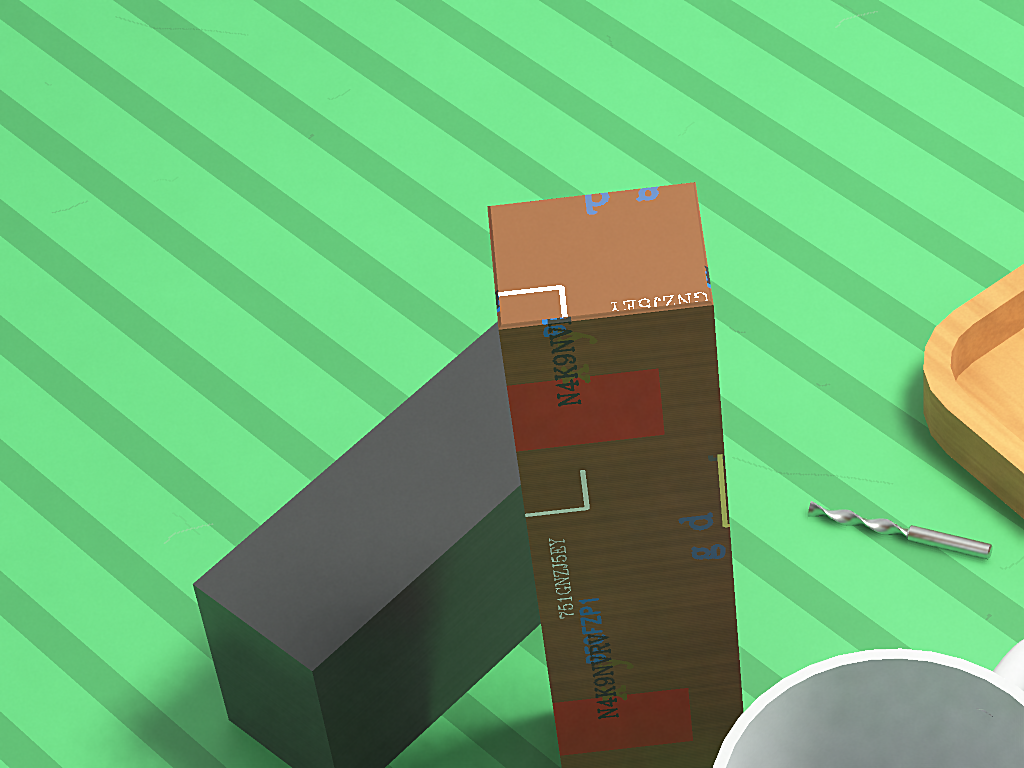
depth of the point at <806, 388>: 103 cm
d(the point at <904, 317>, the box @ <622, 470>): 24 cm
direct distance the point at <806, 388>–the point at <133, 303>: 21 cm
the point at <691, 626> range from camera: 87 cm
